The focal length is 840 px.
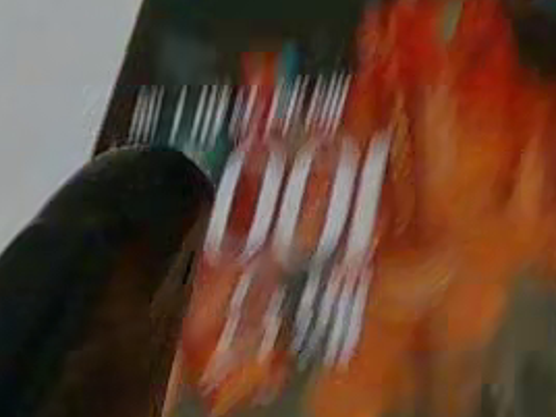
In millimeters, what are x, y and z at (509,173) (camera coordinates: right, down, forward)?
(40, -6, 145)

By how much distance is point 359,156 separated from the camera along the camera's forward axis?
165mm

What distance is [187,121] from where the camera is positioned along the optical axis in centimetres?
19.8

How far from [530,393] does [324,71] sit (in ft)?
0.263

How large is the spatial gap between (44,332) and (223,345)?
10.4 centimetres

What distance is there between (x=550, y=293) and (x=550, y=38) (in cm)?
4.8

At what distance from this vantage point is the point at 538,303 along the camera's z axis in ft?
0.443

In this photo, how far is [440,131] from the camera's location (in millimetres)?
156

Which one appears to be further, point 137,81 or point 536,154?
point 137,81

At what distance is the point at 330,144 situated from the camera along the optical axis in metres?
0.171

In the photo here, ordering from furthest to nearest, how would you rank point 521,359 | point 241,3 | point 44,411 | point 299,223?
point 241,3
point 299,223
point 521,359
point 44,411

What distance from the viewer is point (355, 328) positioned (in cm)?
15.4

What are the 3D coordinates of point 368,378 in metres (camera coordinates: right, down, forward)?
(0.016, 0.029, 0.149)

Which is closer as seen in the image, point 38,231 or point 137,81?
point 38,231

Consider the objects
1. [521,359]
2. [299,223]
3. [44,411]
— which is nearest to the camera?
[44,411]

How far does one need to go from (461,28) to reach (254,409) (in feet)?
0.268

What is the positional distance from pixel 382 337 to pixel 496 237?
0.087 ft

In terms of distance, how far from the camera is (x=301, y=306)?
0.532ft

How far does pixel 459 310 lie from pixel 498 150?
2.9 cm

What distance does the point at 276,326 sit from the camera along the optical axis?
0.538ft

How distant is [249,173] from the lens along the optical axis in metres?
0.181

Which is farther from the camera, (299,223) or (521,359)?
(299,223)

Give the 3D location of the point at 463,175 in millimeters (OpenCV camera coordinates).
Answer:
(33, -6, 151)
